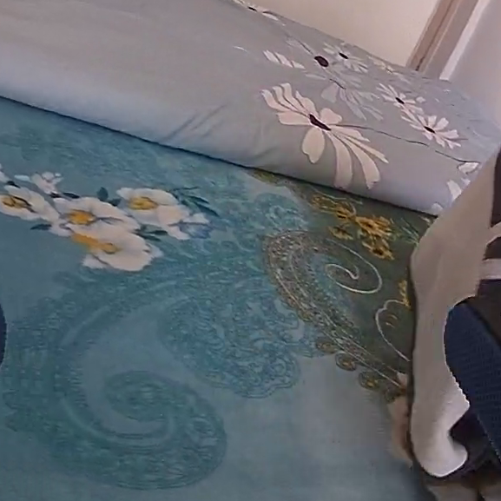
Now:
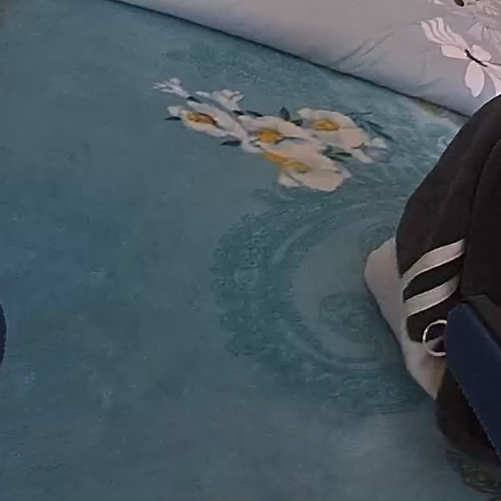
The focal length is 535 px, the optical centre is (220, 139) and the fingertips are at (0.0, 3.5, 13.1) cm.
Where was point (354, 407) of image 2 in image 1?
[129, 482]
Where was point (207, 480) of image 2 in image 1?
out of view
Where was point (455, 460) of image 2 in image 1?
out of view
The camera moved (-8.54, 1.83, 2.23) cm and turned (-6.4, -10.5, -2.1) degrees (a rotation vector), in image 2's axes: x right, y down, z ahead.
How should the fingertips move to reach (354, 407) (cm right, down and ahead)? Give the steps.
Same point in image 1: (129, 482)
Lens distortion: too large to triangulate
Depth by eye ≈ 27.3 cm
Right of the camera ≈ 7.7 cm
Down from the camera ≈ 15.4 cm
Offset = (right, down, depth) - fingertips = (7.7, 15.4, 27.3) - (0.0, 3.5, 13.1) = (7.7, 11.9, 14.2) cm
Would the fingertips close on that exact spot? no
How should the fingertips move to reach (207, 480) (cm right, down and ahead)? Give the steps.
Same point in image 1: out of view, so can't triangulate
Depth by eye ≈ 21.6 cm
Right of the camera ≈ -0.6 cm
Down from the camera ≈ 16.1 cm
Offset = (right, down, depth) - fingertips = (-0.6, 16.1, 21.6) - (0.0, 3.5, 13.1) = (-0.6, 12.6, 8.5) cm
Would the fingertips close on that exact spot? no
